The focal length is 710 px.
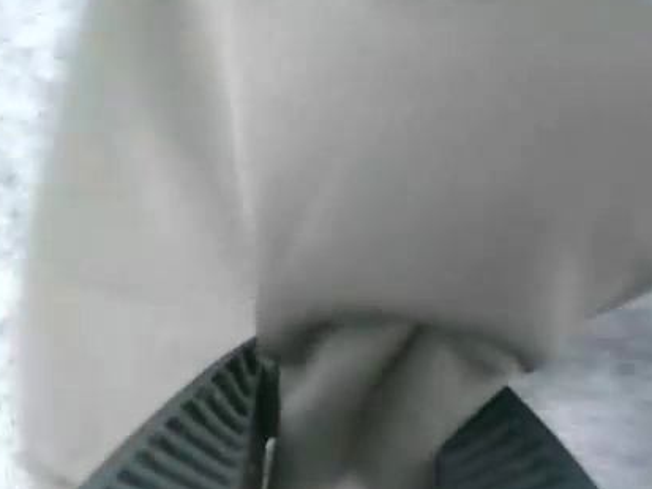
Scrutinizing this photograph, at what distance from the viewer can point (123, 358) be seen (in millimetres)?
191

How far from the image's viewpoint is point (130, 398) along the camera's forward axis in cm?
19.3

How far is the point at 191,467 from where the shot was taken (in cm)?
9.7

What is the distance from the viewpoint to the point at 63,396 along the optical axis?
20.0 centimetres

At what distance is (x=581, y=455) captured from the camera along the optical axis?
0.201 metres

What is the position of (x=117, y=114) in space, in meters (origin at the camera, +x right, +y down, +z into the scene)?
(-0.049, -0.031, 0.173)

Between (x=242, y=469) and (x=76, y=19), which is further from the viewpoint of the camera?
(x=76, y=19)

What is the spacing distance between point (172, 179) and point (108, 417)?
0.228ft

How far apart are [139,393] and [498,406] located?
112 millimetres

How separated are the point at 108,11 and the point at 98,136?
29 millimetres

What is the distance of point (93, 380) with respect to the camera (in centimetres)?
19.6

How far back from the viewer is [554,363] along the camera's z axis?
7.60 inches

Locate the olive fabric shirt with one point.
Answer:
(400,138)

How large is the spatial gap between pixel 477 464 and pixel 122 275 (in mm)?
116

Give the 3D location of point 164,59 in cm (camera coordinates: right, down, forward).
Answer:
(-3.6, -4.2, 16.5)

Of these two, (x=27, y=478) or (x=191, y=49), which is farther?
(x=27, y=478)

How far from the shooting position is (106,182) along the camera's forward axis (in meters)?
0.179
